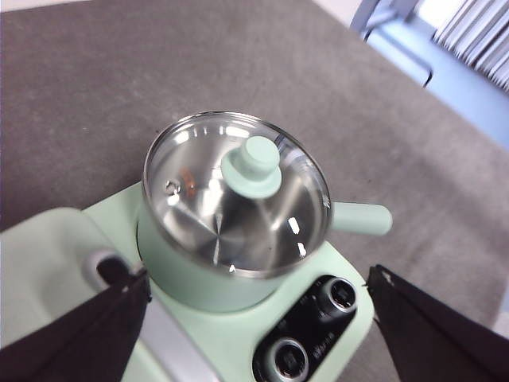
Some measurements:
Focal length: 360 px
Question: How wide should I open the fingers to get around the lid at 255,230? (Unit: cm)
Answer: 15.4 cm

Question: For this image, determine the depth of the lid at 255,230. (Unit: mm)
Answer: 276 mm

